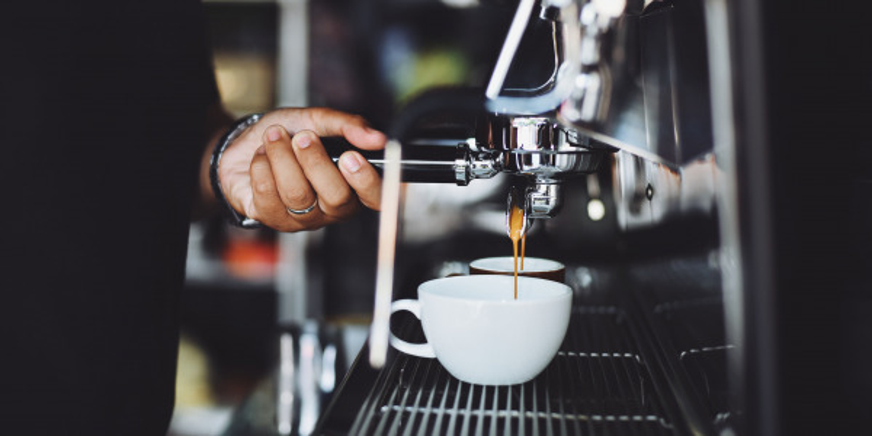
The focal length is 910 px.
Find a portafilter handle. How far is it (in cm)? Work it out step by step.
Location: (426, 162)
Edges: (324, 147), (499, 169)
Size in the image = √((499 − 324)² + (169 − 147)²) = 176 px
True size ≈ 11.8 cm
Depth = focal length × true size / size in the image = 910 × 11.8 / 176 = 61.0 cm
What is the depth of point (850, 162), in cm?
40.3
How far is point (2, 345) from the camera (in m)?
0.624
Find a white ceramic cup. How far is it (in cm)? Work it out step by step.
Location: (489, 326)
Edges: (391, 334), (567, 326)
Size in the image = √((567 − 391)² + (334 − 326)²) = 176 px
True size ≈ 10.1 cm
Depth = focal length × true size / size in the image = 910 × 10.1 / 176 = 52.2 cm
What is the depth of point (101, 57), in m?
0.692
